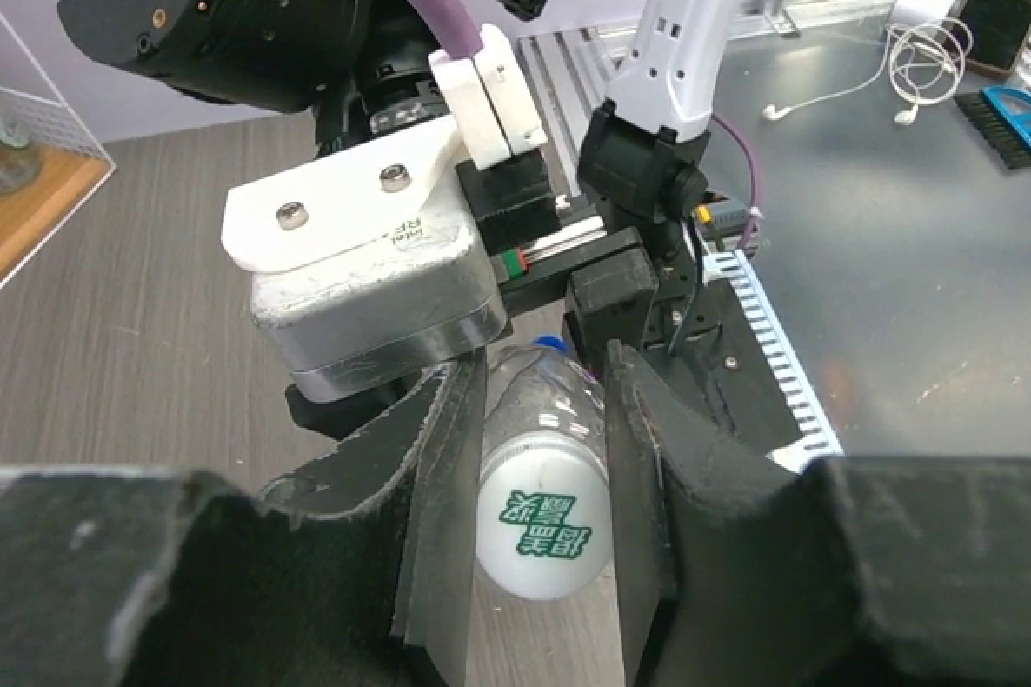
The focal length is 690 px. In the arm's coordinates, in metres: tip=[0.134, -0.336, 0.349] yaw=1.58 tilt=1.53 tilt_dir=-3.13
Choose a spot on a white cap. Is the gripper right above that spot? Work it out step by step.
White cap: at (543, 534)
Spot straight below the gripper: (570, 632)
Gap right in the image ~ 0.001 m
Gap up in the image ~ -0.038 m (measured in the arm's xy plane; from this camera angle, the point appears above the landing spot)
Image right, in the arm's axes = (cos(yaw), sin(yaw)) = (cos(1.58), sin(1.58)) = (-0.009, 1.000)
Image up, in the arm's axes = (-sin(yaw), cos(yaw)) = (-1.000, -0.009)
Move = gap right * image right + gap up * image up = 0.001 * (-0.009, 1.000) + (-0.038) * (-1.000, -0.009) = (0.038, 0.001) m
New position = tip + move = (0.134, -0.336) + (0.038, 0.001) = (0.172, -0.335) m
Length of the move = sqrt(0.038**2 + 0.001**2) = 0.038 m
Lined up (within 0.02 m)? 0.038 >= 0.02, so no
